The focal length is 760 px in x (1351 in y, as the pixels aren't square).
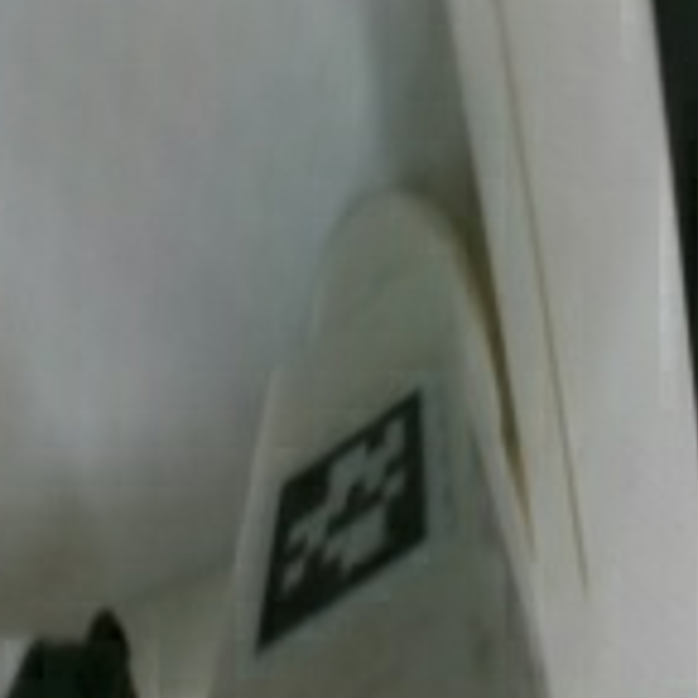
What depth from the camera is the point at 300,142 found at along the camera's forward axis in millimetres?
141

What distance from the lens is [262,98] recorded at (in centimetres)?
13.9

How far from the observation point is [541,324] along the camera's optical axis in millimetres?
119

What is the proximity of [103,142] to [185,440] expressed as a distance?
0.036 m

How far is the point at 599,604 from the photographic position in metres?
0.130

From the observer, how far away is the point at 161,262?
14.8 centimetres

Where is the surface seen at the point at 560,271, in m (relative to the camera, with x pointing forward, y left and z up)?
(0.117, -0.033, 0.007)

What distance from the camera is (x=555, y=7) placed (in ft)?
0.352

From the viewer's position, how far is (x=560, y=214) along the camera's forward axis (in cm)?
11.4

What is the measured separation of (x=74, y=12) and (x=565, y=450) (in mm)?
96

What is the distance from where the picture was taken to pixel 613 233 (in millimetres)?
115

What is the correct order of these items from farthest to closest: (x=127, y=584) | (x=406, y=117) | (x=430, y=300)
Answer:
1. (x=127, y=584)
2. (x=406, y=117)
3. (x=430, y=300)

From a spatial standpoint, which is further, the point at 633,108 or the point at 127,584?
the point at 127,584

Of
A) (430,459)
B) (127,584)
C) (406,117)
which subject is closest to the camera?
(430,459)

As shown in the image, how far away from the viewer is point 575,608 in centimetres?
13.1

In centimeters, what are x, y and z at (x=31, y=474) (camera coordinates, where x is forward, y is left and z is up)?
(15.9, 6.4, -1.4)

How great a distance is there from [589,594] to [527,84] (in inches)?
2.05

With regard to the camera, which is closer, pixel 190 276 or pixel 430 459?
pixel 430 459

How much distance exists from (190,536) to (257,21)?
2.43 inches

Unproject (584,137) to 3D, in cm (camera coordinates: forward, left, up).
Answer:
(11.1, -3.5, 1.8)

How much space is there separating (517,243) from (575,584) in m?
0.036

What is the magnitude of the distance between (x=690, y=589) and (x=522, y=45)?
2.44 inches

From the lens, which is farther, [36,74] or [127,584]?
[127,584]
